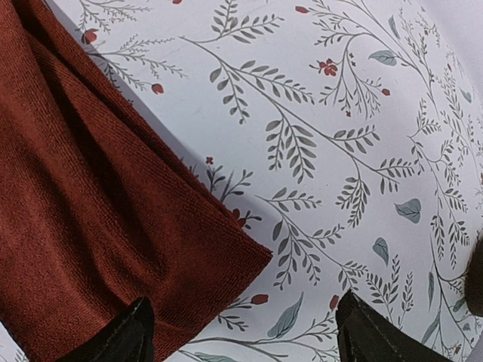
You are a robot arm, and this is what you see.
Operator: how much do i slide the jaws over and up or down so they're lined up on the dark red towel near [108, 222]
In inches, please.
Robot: left 2.4 and up 1.0
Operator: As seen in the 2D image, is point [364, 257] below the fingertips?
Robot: no
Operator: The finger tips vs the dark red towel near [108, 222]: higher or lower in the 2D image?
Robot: lower
